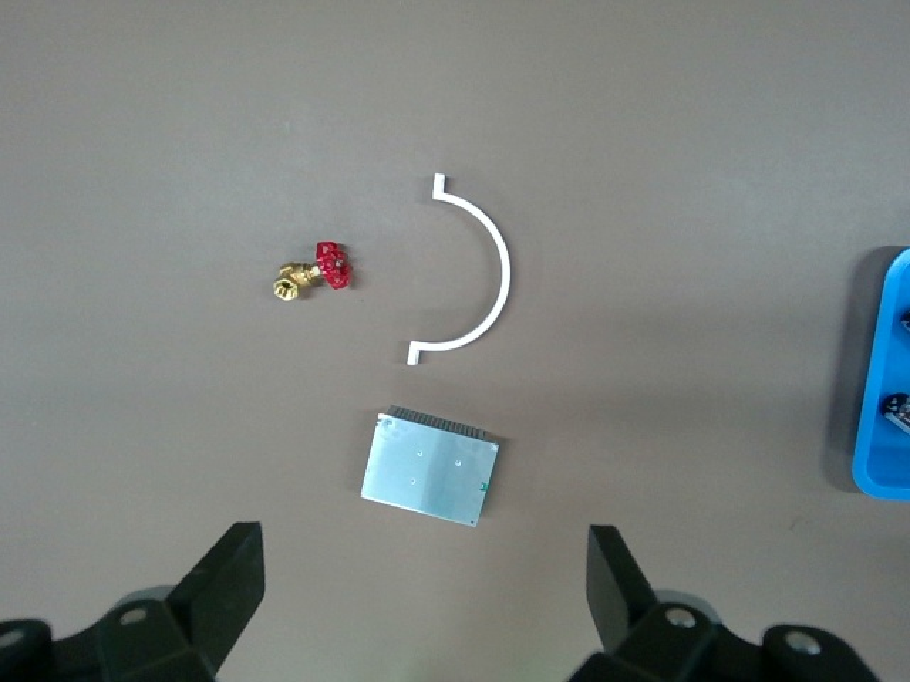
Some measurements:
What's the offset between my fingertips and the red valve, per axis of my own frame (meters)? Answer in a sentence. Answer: Seen from the gripper's frame, the fingertips reach the red valve by moving 0.12 m left, 0.11 m up and 0.40 m forward.
